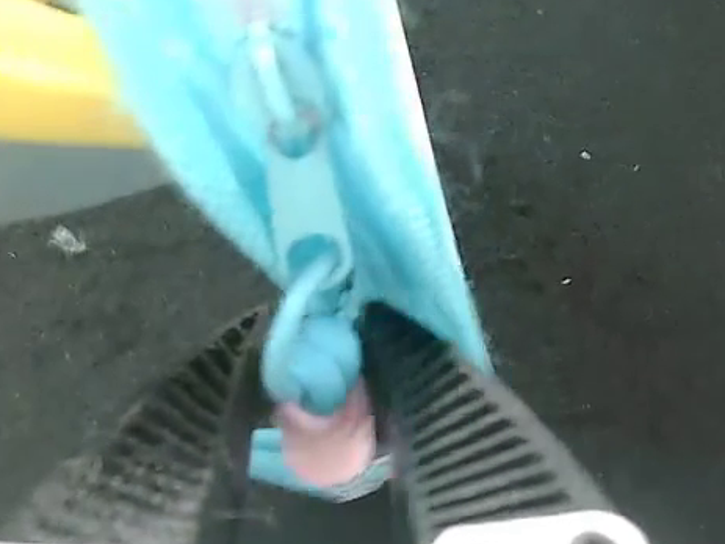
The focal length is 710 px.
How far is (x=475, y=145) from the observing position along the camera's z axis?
0.300m

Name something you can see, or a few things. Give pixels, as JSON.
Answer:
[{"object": "slider", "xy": [284, 99]}]

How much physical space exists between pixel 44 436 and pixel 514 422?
193 millimetres

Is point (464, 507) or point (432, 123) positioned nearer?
point (464, 507)

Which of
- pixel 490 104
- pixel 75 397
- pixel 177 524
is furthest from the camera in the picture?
pixel 490 104

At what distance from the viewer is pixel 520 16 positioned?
0.334 metres

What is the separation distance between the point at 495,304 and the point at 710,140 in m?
0.125

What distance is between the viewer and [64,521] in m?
0.081

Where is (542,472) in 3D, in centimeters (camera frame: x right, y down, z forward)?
(2.2, 2.5, 9.1)

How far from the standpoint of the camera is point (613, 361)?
10.20 inches

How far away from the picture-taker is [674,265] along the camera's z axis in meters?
0.277

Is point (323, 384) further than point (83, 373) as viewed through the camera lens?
No

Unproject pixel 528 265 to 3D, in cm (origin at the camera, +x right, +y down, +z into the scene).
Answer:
(6.4, -0.3, 27.5)

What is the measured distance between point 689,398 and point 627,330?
0.100 feet

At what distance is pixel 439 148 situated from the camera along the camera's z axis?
0.299m

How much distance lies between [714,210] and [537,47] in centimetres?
10.6

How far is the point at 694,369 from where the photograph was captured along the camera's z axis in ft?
0.850

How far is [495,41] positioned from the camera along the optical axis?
0.327 metres
